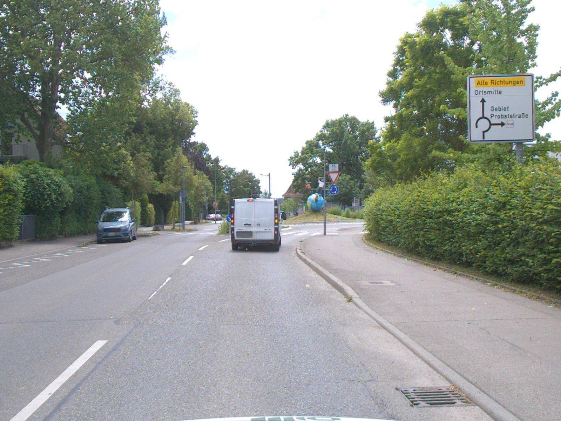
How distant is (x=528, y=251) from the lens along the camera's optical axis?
402 inches

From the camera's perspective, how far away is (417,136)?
26.0 meters

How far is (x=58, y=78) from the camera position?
37.0m

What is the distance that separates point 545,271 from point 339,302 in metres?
3.55

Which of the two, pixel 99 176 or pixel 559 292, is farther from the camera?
pixel 99 176

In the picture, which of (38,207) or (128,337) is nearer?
(128,337)

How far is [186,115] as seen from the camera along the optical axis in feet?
234

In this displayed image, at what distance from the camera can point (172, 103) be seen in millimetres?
73104

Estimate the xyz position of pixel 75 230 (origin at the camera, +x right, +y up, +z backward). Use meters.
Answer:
(-11.76, -1.08, -32.12)

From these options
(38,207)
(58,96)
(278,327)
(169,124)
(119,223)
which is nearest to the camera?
(278,327)

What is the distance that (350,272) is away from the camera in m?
13.2

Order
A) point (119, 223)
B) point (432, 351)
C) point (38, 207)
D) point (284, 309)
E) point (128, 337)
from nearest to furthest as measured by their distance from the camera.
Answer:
point (432, 351) → point (128, 337) → point (284, 309) → point (38, 207) → point (119, 223)

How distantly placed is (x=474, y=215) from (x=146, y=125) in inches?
2512

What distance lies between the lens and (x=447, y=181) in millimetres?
14898

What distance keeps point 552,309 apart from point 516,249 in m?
2.52

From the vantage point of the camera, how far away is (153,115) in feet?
225

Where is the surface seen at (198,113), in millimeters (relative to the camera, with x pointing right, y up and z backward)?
(-10969, 12338, -75075)

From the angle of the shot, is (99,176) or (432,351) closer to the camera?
(432,351)

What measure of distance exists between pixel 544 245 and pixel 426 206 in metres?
5.82

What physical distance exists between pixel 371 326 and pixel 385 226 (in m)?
15.2

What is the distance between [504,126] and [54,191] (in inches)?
838

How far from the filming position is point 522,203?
10433 millimetres

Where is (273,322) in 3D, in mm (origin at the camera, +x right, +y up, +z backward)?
(-98, -1470, -7791)
